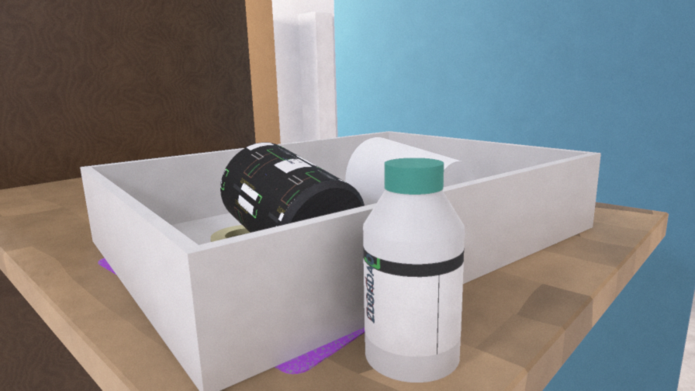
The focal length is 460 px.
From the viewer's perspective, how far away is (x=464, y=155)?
1.843 ft

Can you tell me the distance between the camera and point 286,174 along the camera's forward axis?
0.327 m

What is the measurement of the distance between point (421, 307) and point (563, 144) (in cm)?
74.0

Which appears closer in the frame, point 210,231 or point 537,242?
point 537,242

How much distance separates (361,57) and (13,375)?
949mm

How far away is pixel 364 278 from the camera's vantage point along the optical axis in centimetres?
24.3

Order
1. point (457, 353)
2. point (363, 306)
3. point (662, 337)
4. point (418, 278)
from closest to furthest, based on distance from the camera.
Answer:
point (418, 278), point (457, 353), point (363, 306), point (662, 337)

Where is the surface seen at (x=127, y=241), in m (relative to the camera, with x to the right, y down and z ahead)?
(-0.150, 0.032, 0.313)

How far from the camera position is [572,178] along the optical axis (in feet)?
1.362

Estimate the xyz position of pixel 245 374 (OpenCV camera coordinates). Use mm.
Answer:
(-53, 93, 237)

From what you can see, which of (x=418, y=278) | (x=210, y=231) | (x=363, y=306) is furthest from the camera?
(x=210, y=231)

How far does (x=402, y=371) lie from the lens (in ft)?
0.765

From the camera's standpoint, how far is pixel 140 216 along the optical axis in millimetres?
268

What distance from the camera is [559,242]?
0.423 meters

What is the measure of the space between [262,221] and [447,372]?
0.157 meters

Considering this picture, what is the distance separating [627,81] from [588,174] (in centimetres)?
43.8

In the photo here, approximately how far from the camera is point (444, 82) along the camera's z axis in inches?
39.17

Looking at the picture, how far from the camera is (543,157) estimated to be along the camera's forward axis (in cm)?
48.1

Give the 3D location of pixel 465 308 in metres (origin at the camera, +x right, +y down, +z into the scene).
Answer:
(0.079, 0.076, 0.307)

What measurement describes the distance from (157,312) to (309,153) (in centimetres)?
33.9

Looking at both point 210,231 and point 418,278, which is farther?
point 210,231

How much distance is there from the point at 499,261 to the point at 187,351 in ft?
0.801
